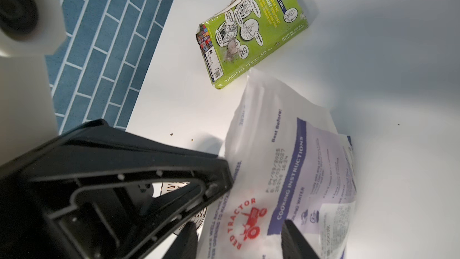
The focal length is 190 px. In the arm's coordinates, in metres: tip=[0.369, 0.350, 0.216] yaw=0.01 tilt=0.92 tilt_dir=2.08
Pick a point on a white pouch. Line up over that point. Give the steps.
White pouch: at (290, 160)
Spot straight below the gripper: (246, 224)
Offset right in the picture ≈ 0.024 m
Offset up in the picture ≈ 0.033 m
Picture right, in the arm's axes = (cos(yaw), sin(yaw)) = (cos(0.01), sin(0.01)) = (1.000, 0.010)
Picture up, in the arm's axes = (-sin(yaw), cos(yaw)) = (-0.010, 1.000)
Move = offset right × picture right + offset up × picture up = 0.024 × (1.000, 0.010) + 0.033 × (-0.010, 1.000) = (0.024, 0.033) m
Target = tip + move = (0.369, 0.350) + (0.024, 0.033) = (0.393, 0.383) m
Length of the move = √(0.024² + 0.033²) = 0.041 m
Lined up already (within 0.02 m)? 0.041 ≥ 0.02, so no
